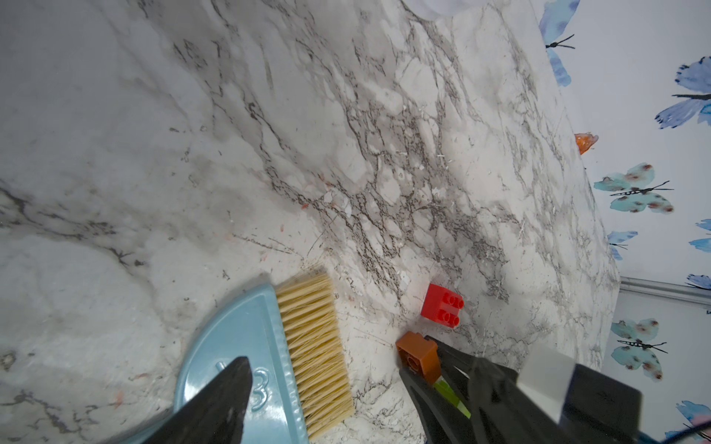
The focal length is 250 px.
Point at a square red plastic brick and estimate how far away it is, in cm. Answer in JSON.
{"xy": [443, 304], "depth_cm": 23.7}
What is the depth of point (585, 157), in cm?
49.6
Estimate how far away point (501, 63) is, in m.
0.305
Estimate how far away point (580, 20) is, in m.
0.351
